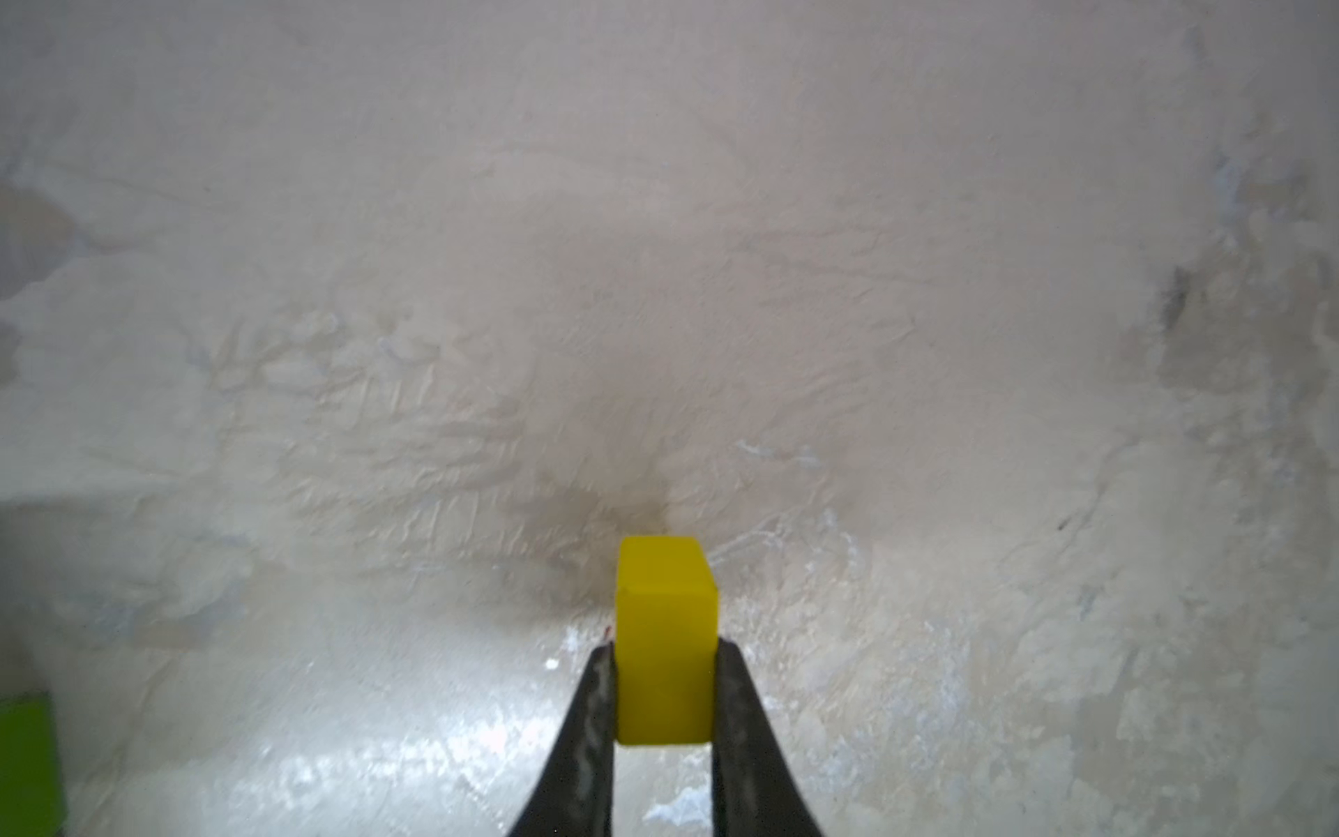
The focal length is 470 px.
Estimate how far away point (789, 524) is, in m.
0.135
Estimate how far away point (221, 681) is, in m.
0.110
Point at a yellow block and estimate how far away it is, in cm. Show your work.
Location: (667, 585)
Edges: (614, 639), (717, 642)
Size in pixels = √((717 - 614)² + (642 - 639)²) = 103 px
Real size ≈ 1.9 cm
Distance = focal length · real size / size in pixels = 470 · 1.9 / 103 = 8.7 cm
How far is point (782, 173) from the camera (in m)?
0.132
